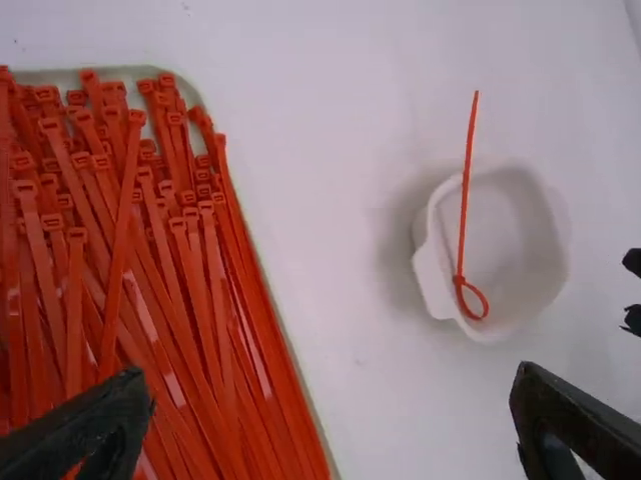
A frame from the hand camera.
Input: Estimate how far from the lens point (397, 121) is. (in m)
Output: 0.368 meters
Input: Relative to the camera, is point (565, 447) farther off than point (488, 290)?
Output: no
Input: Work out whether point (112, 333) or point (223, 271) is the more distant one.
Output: point (223, 271)
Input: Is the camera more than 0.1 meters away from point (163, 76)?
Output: yes
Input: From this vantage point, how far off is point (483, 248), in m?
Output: 0.401 meters
